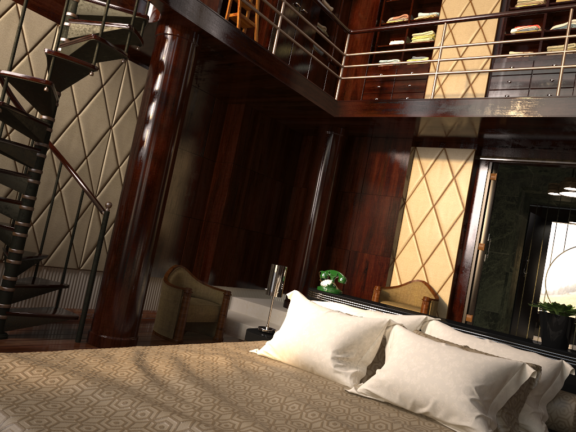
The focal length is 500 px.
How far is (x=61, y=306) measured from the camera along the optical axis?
12.9ft

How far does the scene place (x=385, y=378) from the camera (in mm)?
1766

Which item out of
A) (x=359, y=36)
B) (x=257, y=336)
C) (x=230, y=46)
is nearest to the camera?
(x=257, y=336)

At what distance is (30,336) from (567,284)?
5526 millimetres

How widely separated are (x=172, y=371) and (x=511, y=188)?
541cm

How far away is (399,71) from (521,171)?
191 centimetres

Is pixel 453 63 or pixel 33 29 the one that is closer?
pixel 33 29

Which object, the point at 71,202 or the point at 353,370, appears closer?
the point at 353,370

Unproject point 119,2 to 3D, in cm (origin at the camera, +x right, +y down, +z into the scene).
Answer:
(-112, -142, 331)

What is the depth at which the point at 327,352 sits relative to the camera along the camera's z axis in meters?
1.93

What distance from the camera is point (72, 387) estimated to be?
52.0 inches

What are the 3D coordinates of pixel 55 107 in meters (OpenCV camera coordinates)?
(-1.44, -0.68, 3.10)

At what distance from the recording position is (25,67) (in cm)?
348

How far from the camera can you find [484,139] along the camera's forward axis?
4.57 m

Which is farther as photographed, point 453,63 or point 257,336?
point 453,63

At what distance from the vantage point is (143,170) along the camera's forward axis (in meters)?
3.32

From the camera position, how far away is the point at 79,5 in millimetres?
3137

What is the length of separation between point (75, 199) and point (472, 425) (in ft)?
10.9

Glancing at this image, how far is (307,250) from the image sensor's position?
5.06 meters

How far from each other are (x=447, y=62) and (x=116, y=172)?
11.1 ft

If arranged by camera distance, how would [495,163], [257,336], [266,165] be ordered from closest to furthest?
[257,336], [495,163], [266,165]

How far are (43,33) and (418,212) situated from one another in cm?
357

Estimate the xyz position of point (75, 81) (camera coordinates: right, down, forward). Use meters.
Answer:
(-1.27, -0.81, 2.98)
